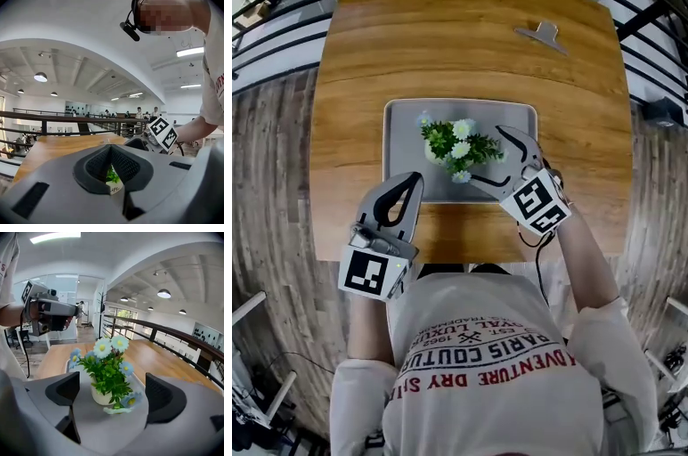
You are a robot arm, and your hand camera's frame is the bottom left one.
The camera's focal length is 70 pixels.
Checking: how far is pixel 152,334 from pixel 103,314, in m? roughly 1.859 m
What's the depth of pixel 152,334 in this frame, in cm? roughly 83.5 cm
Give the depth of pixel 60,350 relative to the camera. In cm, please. roughly 35.5 cm
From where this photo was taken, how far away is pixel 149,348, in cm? roughly 55.7 cm
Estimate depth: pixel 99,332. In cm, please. roughly 244.6 cm
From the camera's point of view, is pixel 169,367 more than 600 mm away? no
